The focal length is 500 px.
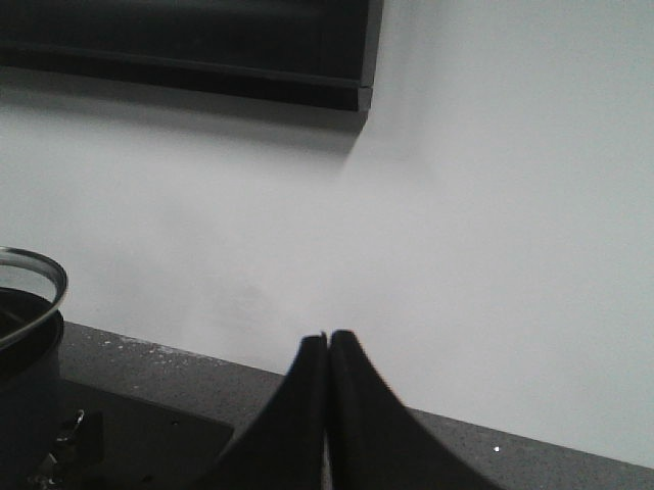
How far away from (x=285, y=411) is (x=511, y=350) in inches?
17.65

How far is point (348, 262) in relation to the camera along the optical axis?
0.501 meters

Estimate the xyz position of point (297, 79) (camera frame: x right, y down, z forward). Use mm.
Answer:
(-26, -124, 399)

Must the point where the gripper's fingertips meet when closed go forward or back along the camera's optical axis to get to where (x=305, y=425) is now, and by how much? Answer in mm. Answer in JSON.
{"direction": "back", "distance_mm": 42}

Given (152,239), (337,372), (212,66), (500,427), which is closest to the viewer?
(337,372)

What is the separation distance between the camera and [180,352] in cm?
58.3

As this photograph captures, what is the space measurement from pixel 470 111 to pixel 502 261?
0.138 meters

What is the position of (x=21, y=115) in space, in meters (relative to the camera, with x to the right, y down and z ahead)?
(-0.339, -0.130, 0.554)

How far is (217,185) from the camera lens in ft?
1.686

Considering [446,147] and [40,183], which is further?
[40,183]

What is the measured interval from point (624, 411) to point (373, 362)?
9.35 inches

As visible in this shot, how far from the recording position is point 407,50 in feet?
1.427

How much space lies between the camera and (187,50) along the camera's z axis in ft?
1.444

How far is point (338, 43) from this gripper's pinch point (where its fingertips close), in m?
0.328

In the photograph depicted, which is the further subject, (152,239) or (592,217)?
(152,239)

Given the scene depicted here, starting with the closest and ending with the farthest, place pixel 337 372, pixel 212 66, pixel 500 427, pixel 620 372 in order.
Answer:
pixel 337 372 → pixel 212 66 → pixel 620 372 → pixel 500 427

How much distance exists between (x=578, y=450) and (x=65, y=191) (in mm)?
602

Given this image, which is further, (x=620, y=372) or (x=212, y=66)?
(x=620, y=372)

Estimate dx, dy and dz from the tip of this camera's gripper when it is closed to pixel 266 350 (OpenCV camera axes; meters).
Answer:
(-0.073, 0.098, 0.443)

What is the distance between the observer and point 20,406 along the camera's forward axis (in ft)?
1.014

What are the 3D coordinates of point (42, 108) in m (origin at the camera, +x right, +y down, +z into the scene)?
(-0.312, -0.136, 0.545)

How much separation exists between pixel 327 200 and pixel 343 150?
52 mm

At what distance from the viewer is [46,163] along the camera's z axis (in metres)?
0.563

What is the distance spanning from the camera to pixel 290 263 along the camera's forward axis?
519 millimetres

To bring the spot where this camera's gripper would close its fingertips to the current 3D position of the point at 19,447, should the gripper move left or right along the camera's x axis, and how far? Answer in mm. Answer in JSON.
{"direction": "left", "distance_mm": 195}

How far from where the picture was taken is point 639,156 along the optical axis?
1.345ft

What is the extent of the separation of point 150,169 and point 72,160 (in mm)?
97
